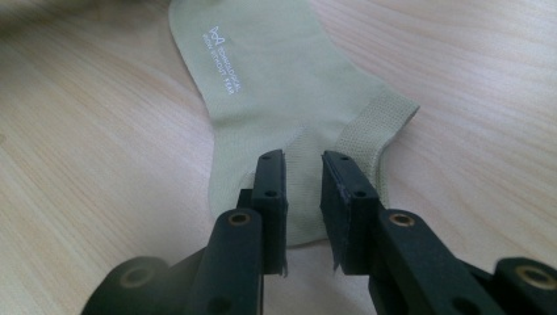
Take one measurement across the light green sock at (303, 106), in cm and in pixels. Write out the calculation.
Actual span ≈ 8.8 cm
Endpoints: (213, 127), (387, 88)
Span in the image = sqrt((387 - 213)^2 + (127 - 88)^2) = 178 px
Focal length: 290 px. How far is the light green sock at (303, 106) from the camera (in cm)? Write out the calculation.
Distance = focal length * actual span / span in the image = 290 * 8.8 / 178 = 14.3 cm
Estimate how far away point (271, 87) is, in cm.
14.8
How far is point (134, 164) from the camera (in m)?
0.134
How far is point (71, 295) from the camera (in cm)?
10.9
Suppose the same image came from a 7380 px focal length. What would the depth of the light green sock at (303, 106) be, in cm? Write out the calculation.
Distance = focal length * actual span / span in the image = 7380 * 8.8 / 178 = 364.9 cm
